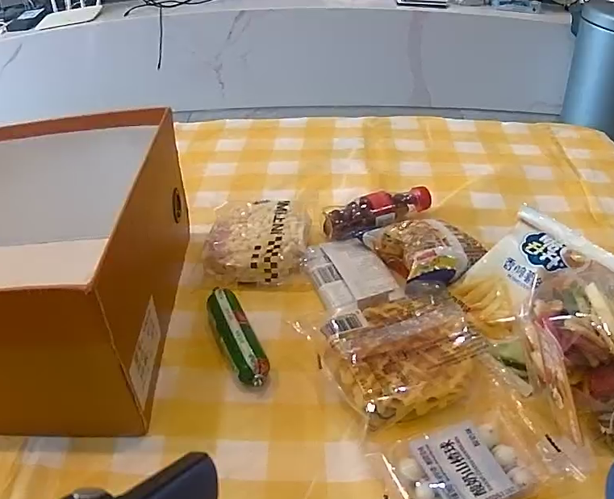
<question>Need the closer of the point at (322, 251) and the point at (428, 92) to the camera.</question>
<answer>The point at (322, 251).</answer>
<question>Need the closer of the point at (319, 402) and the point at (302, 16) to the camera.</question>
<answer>The point at (319, 402).</answer>
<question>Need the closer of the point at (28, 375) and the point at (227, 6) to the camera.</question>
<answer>The point at (28, 375).</answer>
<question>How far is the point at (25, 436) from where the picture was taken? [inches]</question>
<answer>Approx. 13.8 in.</answer>
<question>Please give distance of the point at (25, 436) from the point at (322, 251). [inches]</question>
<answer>Approx. 10.3 in.</answer>
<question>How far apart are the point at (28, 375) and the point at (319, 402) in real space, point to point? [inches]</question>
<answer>Approx. 7.0 in.</answer>
